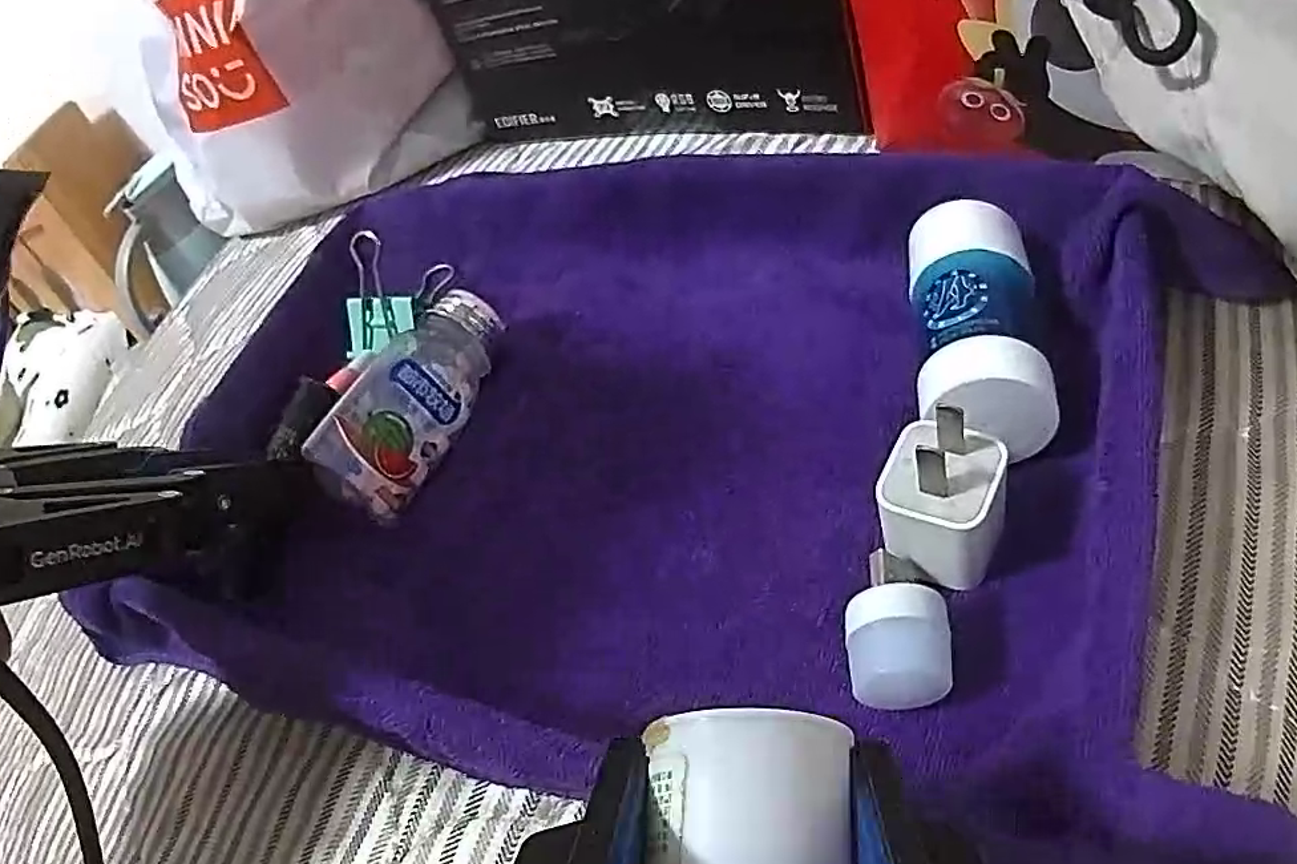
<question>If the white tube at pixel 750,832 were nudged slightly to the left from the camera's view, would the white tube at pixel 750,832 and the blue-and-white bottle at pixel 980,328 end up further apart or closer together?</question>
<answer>further apart</answer>
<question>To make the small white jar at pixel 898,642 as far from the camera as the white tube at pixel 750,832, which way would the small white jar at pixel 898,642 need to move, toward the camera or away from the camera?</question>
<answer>toward the camera</answer>
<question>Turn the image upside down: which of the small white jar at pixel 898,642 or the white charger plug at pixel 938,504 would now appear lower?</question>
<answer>the white charger plug</answer>
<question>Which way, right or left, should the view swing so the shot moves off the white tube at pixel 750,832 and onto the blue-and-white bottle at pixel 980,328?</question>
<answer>right</answer>
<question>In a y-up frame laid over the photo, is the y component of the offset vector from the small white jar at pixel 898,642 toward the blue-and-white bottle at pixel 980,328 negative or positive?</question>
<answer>positive</answer>
